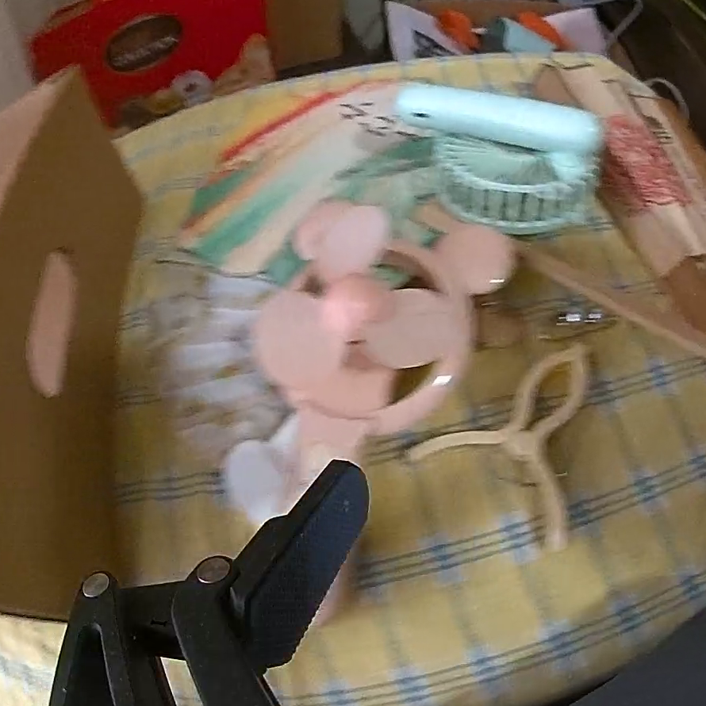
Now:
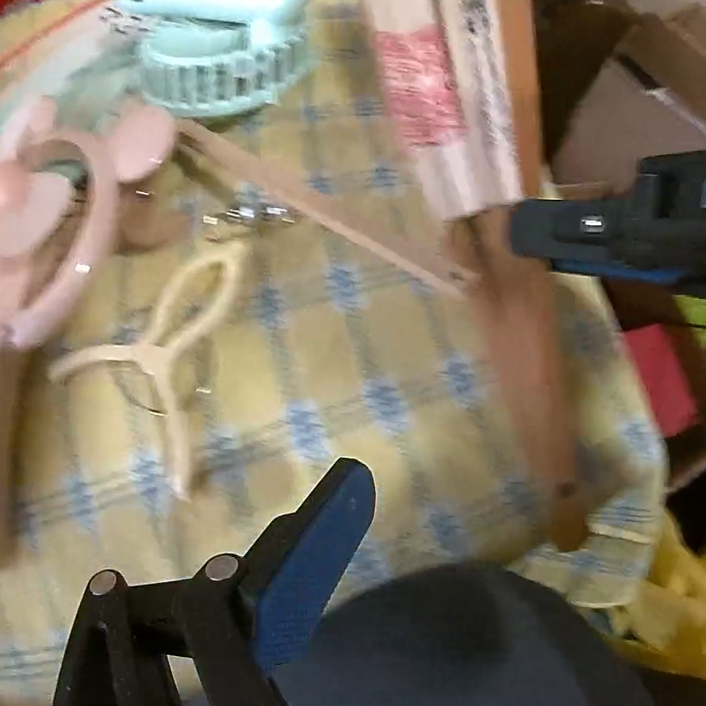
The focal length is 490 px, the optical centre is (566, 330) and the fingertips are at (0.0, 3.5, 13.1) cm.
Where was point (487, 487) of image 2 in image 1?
out of view
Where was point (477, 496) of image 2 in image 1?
out of view
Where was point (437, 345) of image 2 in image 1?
out of view
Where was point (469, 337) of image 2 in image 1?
out of view
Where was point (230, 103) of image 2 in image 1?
[545, 223]
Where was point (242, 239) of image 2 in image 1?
[576, 340]
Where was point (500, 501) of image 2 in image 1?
out of view
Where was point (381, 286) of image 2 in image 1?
[685, 376]
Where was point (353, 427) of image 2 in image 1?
[681, 486]
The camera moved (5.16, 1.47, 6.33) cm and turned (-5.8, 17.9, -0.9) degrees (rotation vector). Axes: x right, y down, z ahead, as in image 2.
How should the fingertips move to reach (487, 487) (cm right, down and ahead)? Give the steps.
Match in image 1: out of view, so can't triangulate
Estimated depth ≈ 15.5 cm
Right of the camera ≈ -2.6 cm
Down from the camera ≈ 5.2 cm
From the fingertips = (right, down, depth) - fingertips = (-2.6, 5.2, 15.5) - (0.0, 3.5, 13.1) = (-2.6, 1.7, 2.4) cm
Between the fingers? no
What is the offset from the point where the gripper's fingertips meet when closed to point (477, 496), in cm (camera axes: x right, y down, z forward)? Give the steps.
Match in image 1: out of view, so can't triangulate
Estimated depth ≈ 15.2 cm
Right of the camera ≈ -2.9 cm
Down from the camera ≈ 5.5 cm
From the fingertips = (right, down, depth) - fingertips = (-2.9, 5.5, 15.2) - (0.0, 3.5, 13.1) = (-2.9, 2.0, 2.1) cm
Between the fingers? no
